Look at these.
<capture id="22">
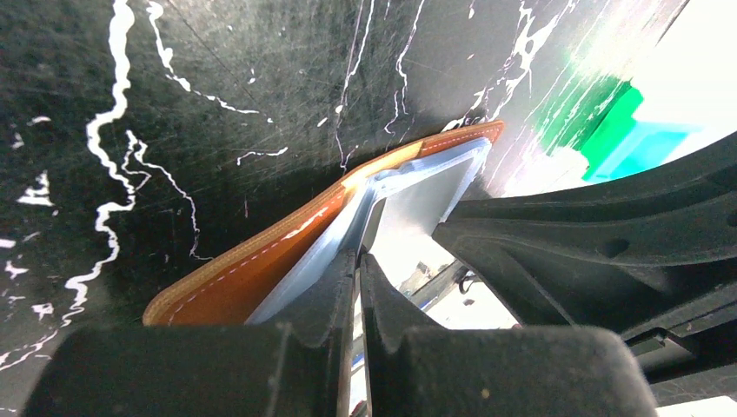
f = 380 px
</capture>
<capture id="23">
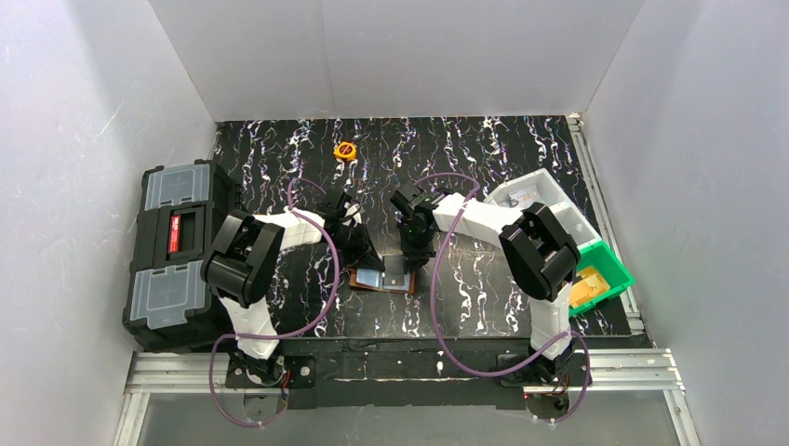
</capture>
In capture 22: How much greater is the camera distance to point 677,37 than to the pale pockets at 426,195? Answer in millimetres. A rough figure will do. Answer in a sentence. From the viewpoint, point 677,37 is farther than the pale pockets at 426,195 by approximately 182 millimeters.
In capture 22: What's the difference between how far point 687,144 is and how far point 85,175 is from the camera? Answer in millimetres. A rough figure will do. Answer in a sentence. How much farther point 687,144 is than point 85,175 from the camera: 355 millimeters.
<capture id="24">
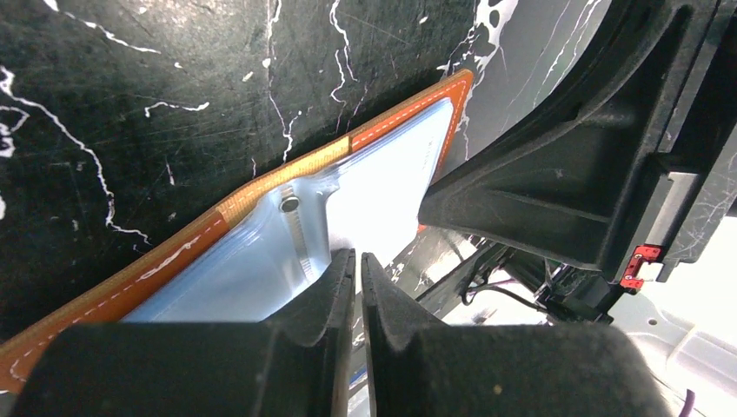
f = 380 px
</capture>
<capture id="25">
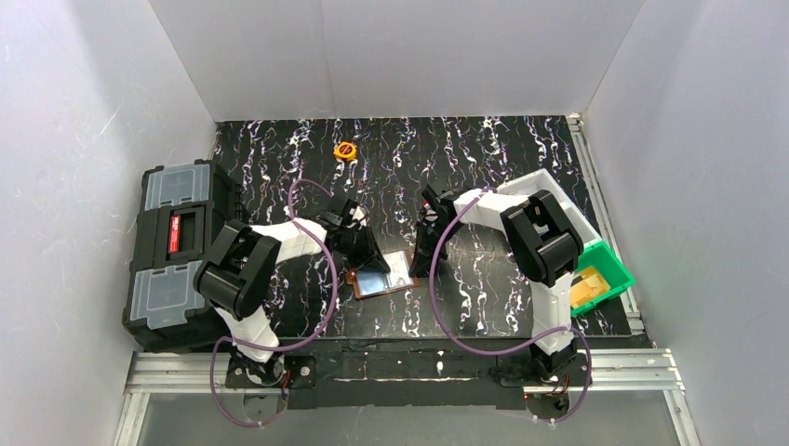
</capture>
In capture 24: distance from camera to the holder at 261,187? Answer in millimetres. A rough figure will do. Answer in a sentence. In camera coordinates, the holder at 261,187 has a depth of 104 millimeters.
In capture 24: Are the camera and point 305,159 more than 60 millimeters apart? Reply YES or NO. YES
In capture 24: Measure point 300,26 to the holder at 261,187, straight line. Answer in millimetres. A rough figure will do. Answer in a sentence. A straight line from point 300,26 to the holder at 261,187 would be 42 millimeters long.
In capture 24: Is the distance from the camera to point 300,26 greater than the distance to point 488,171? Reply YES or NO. NO
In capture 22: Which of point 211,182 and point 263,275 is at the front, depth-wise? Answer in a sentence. Of point 263,275 and point 211,182, the one nearer the lens is point 211,182.
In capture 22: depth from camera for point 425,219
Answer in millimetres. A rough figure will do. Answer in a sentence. From where the picture was taken, point 425,219 is about 171 millimeters away.
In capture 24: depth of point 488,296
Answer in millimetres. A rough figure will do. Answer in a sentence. The z-distance from the camera to point 488,296 is 539 millimeters.
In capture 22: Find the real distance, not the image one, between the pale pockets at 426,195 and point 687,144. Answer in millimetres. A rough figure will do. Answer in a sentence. The Euclidean distance from the pale pockets at 426,195 to point 687,144 measures 433 millimeters.
